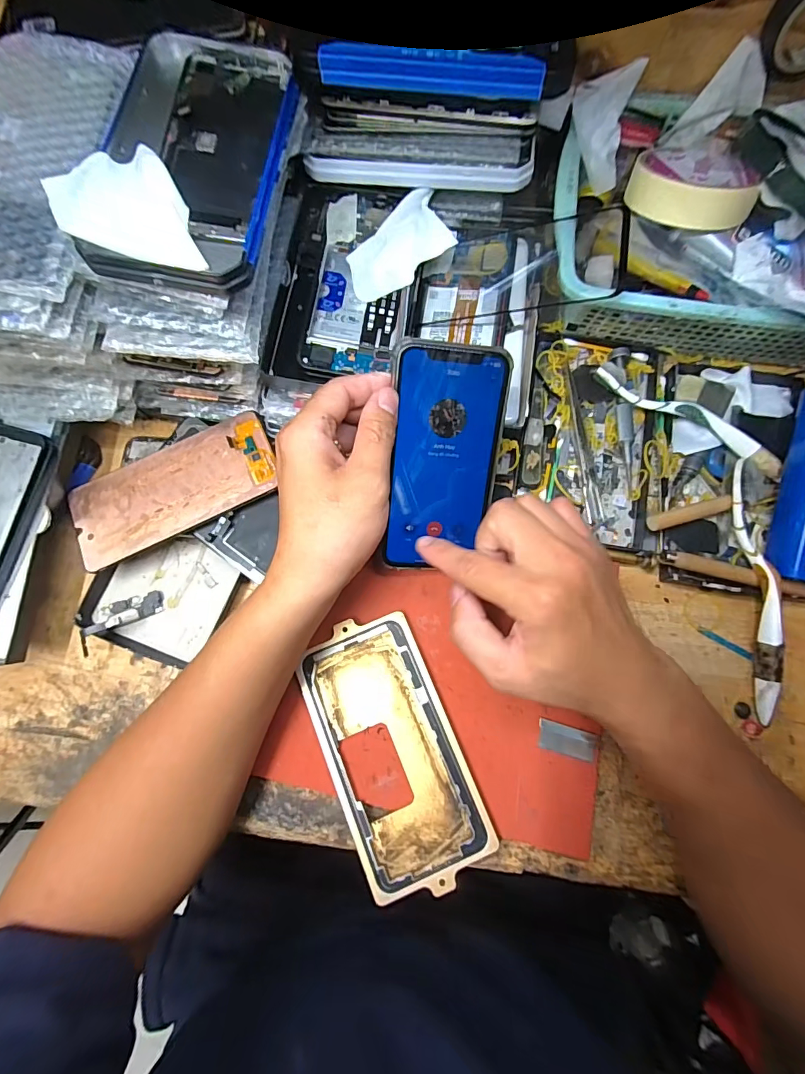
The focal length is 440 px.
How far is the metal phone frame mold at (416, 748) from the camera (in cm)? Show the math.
Opposite edges: (346, 620), (442, 896)
True size ≈ 19.4 cm
Apparent size = √((442 − 346)² + (896 − 620)²) = 292 px
Depth = focal length × true size / apparent size = 440 × 19.4 / 292 = 29.2 cm
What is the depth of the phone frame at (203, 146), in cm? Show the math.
Opposite edges: (228, 42), (156, 285)
True size ≈ 14.5 cm
Apparent size = √((228 − 156)² + (285 − 42)²) = 253 px
Depth = focal length × true size / apparent size = 440 × 14.5 / 253 = 25.2 cm
